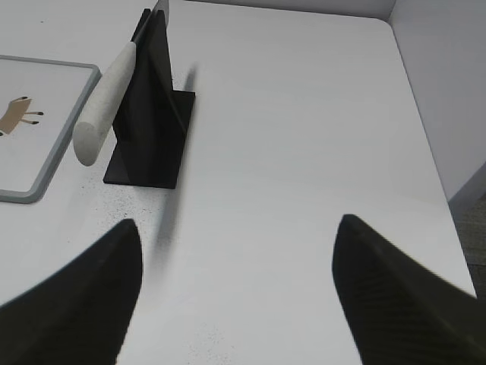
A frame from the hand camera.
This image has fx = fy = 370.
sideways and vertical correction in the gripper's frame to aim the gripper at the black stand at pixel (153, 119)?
left by 89 mm, then down by 45 mm
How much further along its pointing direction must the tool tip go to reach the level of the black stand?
around 288 mm
